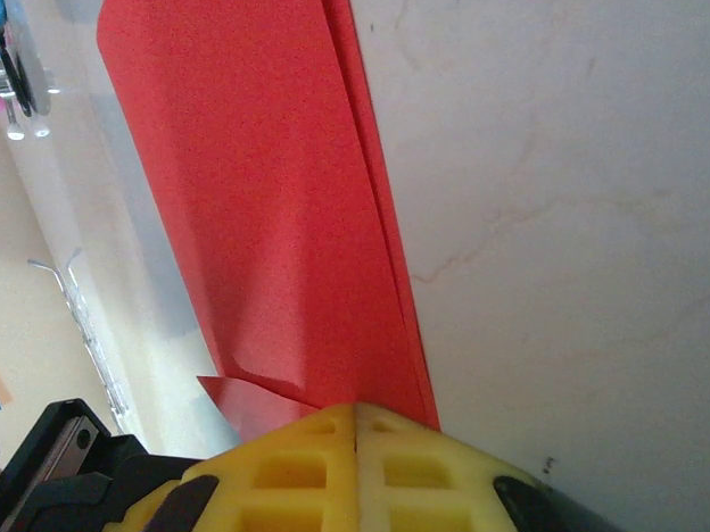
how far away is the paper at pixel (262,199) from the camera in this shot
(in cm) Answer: Roughly 8.8 cm from the viewpoint.
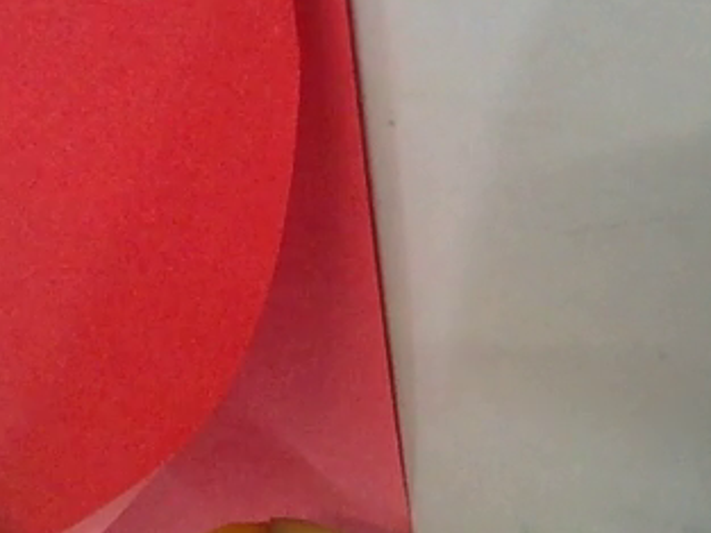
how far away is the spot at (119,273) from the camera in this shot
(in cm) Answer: Roughly 10.4 cm from the viewpoint.
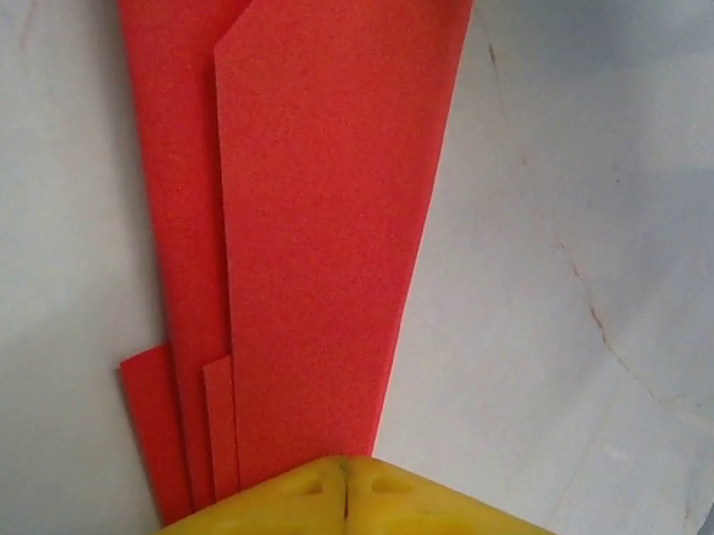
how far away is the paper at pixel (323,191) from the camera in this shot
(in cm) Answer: Roughly 8.6 cm from the viewpoint.
